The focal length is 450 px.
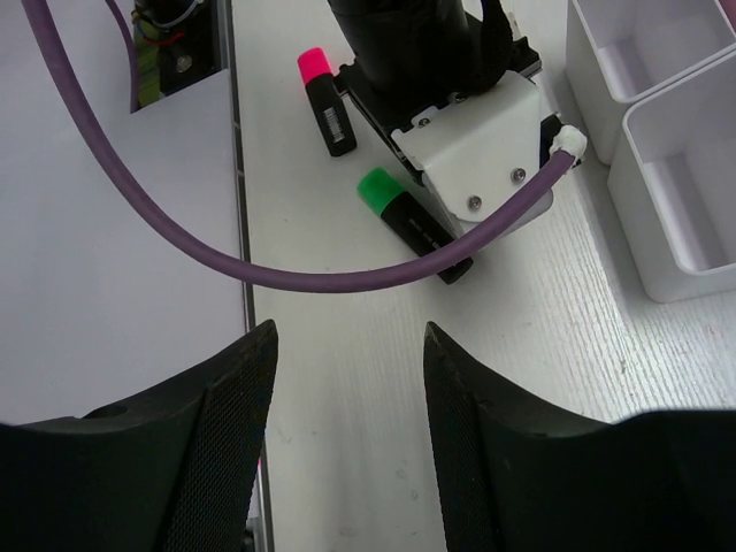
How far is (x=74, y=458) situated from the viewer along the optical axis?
47mm

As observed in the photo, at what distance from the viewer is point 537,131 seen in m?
0.178

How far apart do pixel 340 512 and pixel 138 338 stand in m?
0.234

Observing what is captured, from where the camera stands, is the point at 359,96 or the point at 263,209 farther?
the point at 263,209

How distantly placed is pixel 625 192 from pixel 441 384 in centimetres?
21.3

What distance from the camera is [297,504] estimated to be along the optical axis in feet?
1.030

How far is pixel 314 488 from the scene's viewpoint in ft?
1.025

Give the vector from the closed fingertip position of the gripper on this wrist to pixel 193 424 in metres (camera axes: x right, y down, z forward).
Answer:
(-0.024, 0.008, -0.072)

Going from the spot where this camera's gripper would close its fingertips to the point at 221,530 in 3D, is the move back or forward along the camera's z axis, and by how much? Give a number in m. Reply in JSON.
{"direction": "back", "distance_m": 0.057}

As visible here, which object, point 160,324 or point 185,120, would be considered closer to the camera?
point 160,324

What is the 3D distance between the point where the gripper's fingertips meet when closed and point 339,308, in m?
0.190

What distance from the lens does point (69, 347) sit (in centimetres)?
42.7

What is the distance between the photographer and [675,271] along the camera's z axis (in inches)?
8.46

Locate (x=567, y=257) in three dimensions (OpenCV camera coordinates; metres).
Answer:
(0.129, -0.017, 0.292)

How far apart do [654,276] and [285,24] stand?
0.391 metres

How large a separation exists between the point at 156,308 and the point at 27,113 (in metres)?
0.364

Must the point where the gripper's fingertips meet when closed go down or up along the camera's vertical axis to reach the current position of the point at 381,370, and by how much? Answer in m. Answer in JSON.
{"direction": "down", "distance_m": 0.045}

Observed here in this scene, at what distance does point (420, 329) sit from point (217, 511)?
23.4 centimetres

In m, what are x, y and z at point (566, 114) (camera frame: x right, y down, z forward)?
(0.140, -0.119, 0.315)

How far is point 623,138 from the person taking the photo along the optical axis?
0.235 metres

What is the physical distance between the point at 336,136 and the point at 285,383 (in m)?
0.199

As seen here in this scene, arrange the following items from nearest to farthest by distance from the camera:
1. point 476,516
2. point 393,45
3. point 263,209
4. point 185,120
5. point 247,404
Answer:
point 476,516 < point 247,404 < point 393,45 < point 263,209 < point 185,120

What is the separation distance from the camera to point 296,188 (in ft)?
1.249

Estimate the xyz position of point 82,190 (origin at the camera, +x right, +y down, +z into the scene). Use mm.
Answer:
(-306, -99, 477)

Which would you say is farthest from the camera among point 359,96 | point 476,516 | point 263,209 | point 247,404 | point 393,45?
point 263,209

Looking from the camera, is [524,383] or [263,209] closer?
[524,383]

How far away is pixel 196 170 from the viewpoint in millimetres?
424
